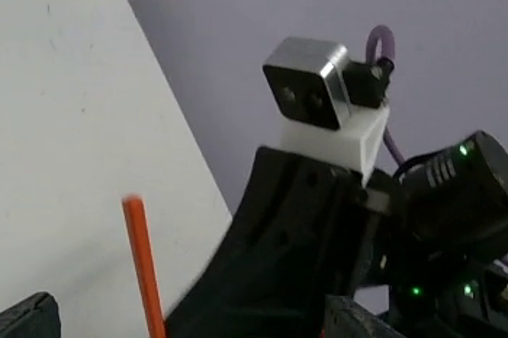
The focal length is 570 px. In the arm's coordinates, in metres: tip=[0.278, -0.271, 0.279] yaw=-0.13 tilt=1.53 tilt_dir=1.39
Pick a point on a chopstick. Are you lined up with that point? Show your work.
Chopstick: at (151, 327)
Going straight down, the gripper lands: left of the image
Offset right in the image ≈ 0.070 m
Offset up in the image ≈ 0.048 m
Image right, in the arm's axes = (cos(yaw), sin(yaw)) = (cos(-0.13), sin(-0.13)) = (0.992, -0.130)
Image up, in the arm's axes = (-sin(yaw), cos(yaw)) = (0.130, 0.992)
Move = offset right * image right + offset up * image up = 0.070 * (0.992, -0.130) + 0.048 * (0.130, 0.992) = (0.076, 0.039) m
New position = tip + move = (0.278, -0.271) + (0.076, 0.039) = (0.354, -0.232) m
Distance to move = sqrt(0.076^2 + 0.039^2) = 0.085 m
Lined up (within 0.02 m)? 0.085 >= 0.02, so no
